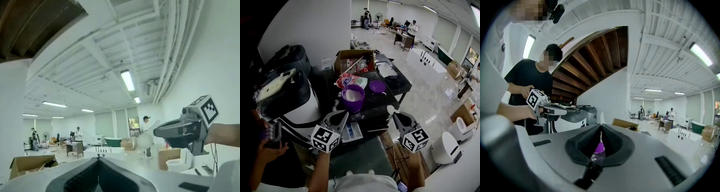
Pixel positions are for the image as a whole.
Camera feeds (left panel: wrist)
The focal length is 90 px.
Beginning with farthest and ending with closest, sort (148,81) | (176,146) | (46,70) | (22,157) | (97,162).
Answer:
(148,81)
(46,70)
(22,157)
(176,146)
(97,162)

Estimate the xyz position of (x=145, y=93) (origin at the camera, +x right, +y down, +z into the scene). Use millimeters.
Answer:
(1227, -127, 4518)

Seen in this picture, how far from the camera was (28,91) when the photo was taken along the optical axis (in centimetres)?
215.4

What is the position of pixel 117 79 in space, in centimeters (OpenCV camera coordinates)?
(-6.4, -43.2, 246.5)

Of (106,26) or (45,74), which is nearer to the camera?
(106,26)

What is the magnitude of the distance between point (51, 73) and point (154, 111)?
493.2 centimetres

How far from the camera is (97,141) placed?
510.3cm

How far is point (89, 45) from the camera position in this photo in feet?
4.26

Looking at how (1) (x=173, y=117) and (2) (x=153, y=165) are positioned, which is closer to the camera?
(2) (x=153, y=165)

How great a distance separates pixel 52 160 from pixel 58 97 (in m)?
2.99

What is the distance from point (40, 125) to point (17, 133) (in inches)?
180.59

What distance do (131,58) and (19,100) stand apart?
206.6 cm

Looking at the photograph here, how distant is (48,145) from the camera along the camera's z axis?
3.84 meters

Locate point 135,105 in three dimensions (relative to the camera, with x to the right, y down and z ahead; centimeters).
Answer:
(89.7, 54.4, 539.6)

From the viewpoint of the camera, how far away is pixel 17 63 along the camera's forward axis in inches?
35.32

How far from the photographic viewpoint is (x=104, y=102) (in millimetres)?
4745

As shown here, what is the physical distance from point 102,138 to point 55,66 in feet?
15.97

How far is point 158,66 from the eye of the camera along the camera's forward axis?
2521mm

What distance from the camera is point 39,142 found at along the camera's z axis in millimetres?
3622

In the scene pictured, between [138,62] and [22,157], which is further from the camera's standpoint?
[138,62]

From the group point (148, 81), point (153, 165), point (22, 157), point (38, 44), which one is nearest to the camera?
point (22, 157)

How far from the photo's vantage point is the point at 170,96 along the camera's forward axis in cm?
360.3

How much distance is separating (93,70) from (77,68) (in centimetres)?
41.5
